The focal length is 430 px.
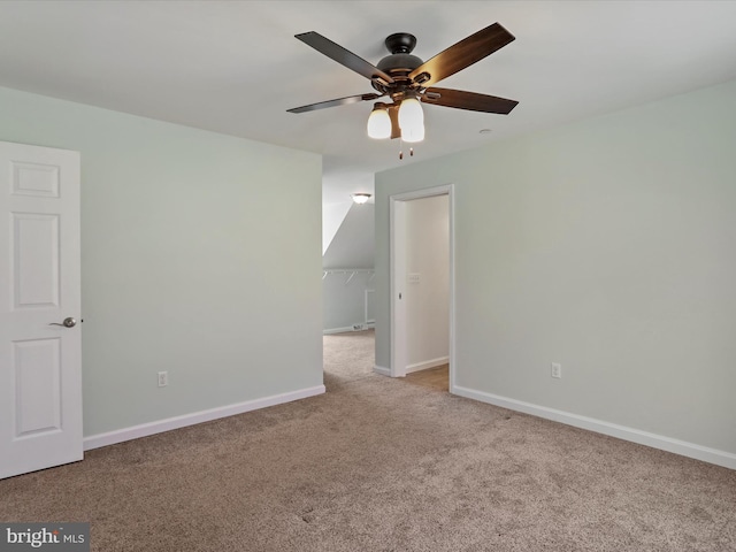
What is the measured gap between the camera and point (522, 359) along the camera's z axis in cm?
367

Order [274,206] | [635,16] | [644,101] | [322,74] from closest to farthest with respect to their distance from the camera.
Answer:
[635,16]
[322,74]
[644,101]
[274,206]

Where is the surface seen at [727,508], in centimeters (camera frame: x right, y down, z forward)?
(183, 118, 219)

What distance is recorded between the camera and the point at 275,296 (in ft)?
12.9

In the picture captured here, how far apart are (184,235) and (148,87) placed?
113cm

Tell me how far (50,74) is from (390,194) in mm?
3115

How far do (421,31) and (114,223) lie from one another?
7.99 feet

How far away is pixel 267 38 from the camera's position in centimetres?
208

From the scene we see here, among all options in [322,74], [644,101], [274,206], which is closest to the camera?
[322,74]

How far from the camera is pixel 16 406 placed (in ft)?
8.45

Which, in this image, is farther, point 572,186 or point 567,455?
point 572,186

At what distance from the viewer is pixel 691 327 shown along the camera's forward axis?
2.77m

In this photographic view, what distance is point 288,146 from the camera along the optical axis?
3.95m

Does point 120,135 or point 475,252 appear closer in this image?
point 120,135

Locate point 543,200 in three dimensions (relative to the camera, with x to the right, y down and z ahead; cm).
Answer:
(143, -61, 351)

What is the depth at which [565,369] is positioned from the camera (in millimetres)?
3391

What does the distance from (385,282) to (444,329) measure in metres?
1.12

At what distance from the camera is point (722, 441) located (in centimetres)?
265

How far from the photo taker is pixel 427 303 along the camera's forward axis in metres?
5.17

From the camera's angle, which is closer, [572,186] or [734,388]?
[734,388]

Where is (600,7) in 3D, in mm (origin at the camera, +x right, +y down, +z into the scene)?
(997, -1150, 1841)

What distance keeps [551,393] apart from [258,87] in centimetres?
313

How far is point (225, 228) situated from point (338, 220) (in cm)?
347
